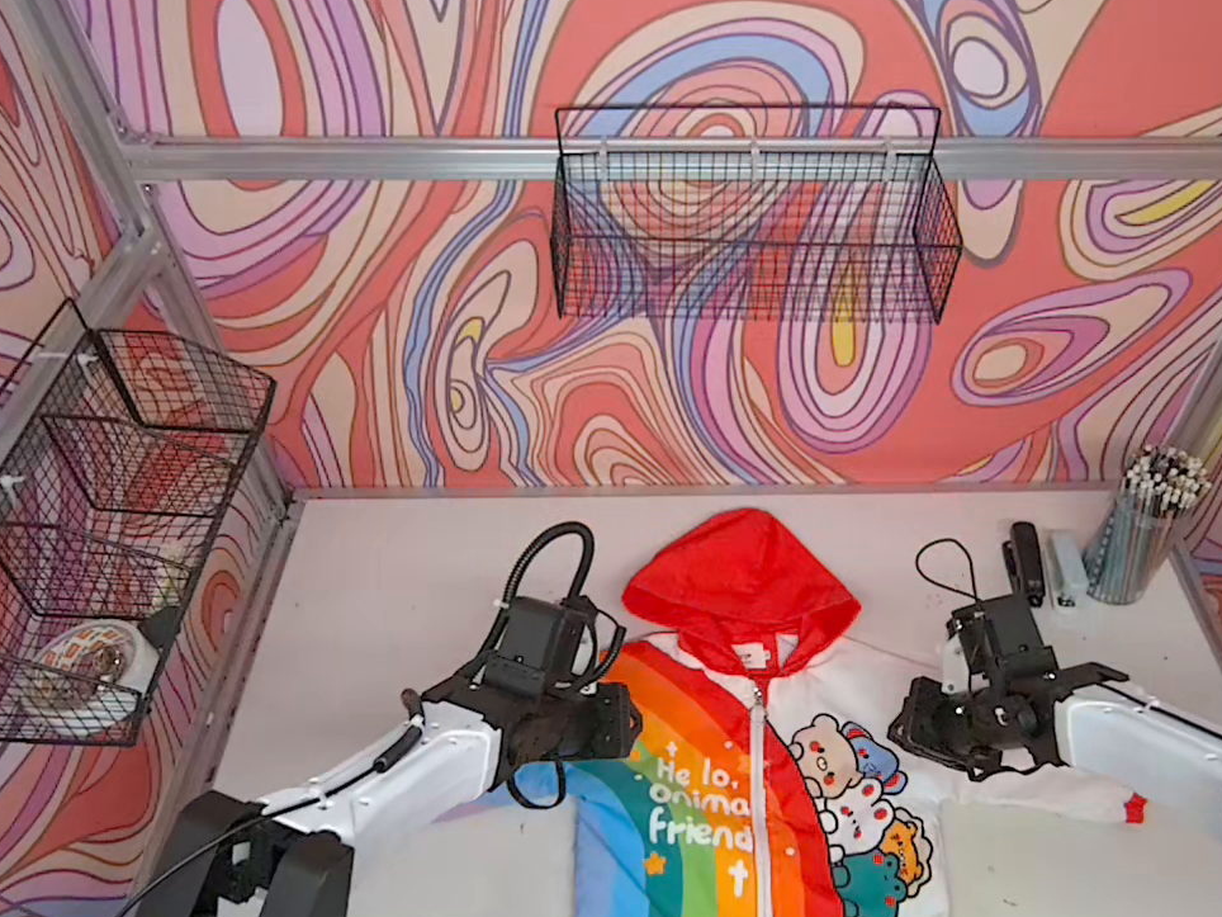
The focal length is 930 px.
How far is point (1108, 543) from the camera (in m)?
1.065
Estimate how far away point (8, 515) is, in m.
0.732
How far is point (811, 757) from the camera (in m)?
0.967
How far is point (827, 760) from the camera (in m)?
0.969
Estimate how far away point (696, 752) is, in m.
0.979
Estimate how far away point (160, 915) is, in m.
0.461
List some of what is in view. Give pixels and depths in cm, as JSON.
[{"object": "metal cup of pencils", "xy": [1127, 548], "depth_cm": 104.6}, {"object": "round item in left basket", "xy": [86, 662], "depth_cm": 74.8}, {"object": "black stapler", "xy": [1026, 567], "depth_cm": 110.1}]
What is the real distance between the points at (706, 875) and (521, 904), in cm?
18.4
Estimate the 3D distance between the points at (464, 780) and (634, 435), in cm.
68.3
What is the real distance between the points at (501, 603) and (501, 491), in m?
0.554
